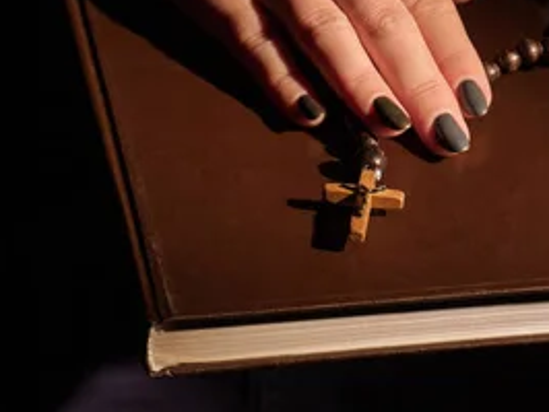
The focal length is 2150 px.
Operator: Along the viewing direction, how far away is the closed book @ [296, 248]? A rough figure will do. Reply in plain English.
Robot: It's roughly 73 centimeters from the lens.
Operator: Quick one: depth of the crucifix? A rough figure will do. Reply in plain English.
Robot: 73 centimeters from the camera.
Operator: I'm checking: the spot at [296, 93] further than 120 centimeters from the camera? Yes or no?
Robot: No
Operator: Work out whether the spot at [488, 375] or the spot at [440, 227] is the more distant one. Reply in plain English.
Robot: The farther one is the spot at [488, 375].
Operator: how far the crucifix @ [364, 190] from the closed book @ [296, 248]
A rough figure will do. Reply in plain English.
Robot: I'd say 3 centimeters.
